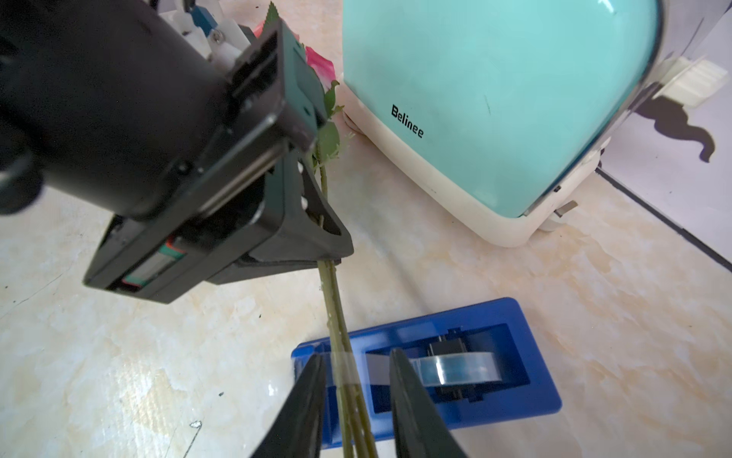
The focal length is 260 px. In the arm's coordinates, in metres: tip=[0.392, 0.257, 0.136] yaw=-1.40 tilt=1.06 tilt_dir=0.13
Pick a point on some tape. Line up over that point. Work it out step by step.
Tape: at (459, 368)
Spot straight below the gripper: (355, 371)
Offset right in the picture: about 0.055 m
Offset up in the picture: about 0.004 m
Picture right, in the arm's axes = (cos(yaw), sin(yaw)) = (cos(-1.40), sin(-1.40)) = (0.170, -0.985)
Picture up, in the arm's axes = (-sin(yaw), cos(yaw)) = (0.985, 0.170)
Move = offset right * picture right + offset up * picture up = 0.055 * (0.170, -0.985) + 0.004 * (0.985, 0.170) = (0.013, -0.053) m
Goal = tip + move = (0.392, 0.257) + (0.013, -0.053) = (0.405, 0.204) m
Distance to move = sqrt(0.013^2 + (-0.053)^2) = 0.055 m
Already lined up (within 0.02 m)? 0.055 >= 0.02, so no
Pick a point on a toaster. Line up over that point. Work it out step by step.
Toaster: at (495, 98)
Spot straight below the gripper: (355, 371)
Offset right in the picture: about 0.091 m
Offset up in the picture: about 0.152 m
Picture right, in the arm's axes = (cos(yaw), sin(yaw)) = (cos(-1.40), sin(-1.40)) = (0.170, -0.985)
Picture up, in the arm's axes = (-sin(yaw), cos(yaw)) = (0.985, 0.170)
Move = offset right * picture right + offset up * picture up = 0.091 * (0.170, -0.985) + 0.152 * (0.985, 0.170) = (0.165, -0.064) m
Goal = tip + move = (0.392, 0.257) + (0.165, -0.064) = (0.557, 0.193) m
Distance to move = sqrt(0.165^2 + (-0.064)^2) = 0.177 m
Already lined up (within 0.02 m)? 0.177 >= 0.02, so no
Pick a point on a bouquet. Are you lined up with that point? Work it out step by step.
Bouquet: at (334, 308)
Spot straight below the gripper: (355, 371)
Offset right in the picture: about -0.010 m
Offset up in the picture: about 0.025 m
Picture right, in the arm's axes = (cos(yaw), sin(yaw)) = (cos(-1.40), sin(-1.40)) = (0.170, -0.985)
Picture up, in the arm's axes = (-sin(yaw), cos(yaw)) = (0.985, 0.170)
Move = offset right * picture right + offset up * picture up = -0.010 * (0.170, -0.985) + 0.025 * (0.985, 0.170) = (0.023, 0.014) m
Goal = tip + move = (0.392, 0.257) + (0.023, 0.014) = (0.415, 0.271) m
Distance to move = sqrt(0.023^2 + 0.014^2) = 0.027 m
Lined up (within 0.02 m)? 0.027 >= 0.02, so no
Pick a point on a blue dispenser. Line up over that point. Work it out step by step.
Blue dispenser: at (535, 357)
Spot straight below the gripper: (355, 371)
Offset right in the picture: about 0.109 m
Offset up in the picture: about 0.012 m
Picture right, in the arm's axes = (cos(yaw), sin(yaw)) = (cos(-1.40), sin(-1.40)) = (0.170, -0.985)
Picture up, in the arm's axes = (-sin(yaw), cos(yaw)) = (0.985, 0.170)
Move = offset right * picture right + offset up * picture up = 0.109 * (0.170, -0.985) + 0.012 * (0.985, 0.170) = (0.030, -0.105) m
Goal = tip + move = (0.392, 0.257) + (0.030, -0.105) = (0.422, 0.152) m
Distance to move = sqrt(0.030^2 + (-0.105)^2) = 0.109 m
Already lined up (within 0.02 m)? 0.109 >= 0.02, so no
